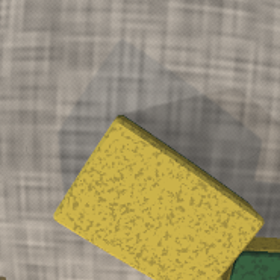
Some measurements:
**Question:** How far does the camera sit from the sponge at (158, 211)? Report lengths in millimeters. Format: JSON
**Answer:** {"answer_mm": 173}

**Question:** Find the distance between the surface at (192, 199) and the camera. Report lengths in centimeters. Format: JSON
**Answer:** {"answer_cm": 17.3}

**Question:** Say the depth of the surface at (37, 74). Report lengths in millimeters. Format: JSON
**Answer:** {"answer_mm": 194}

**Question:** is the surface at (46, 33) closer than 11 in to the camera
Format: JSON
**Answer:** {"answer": true}

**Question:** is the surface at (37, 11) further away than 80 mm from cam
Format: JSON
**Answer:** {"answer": true}

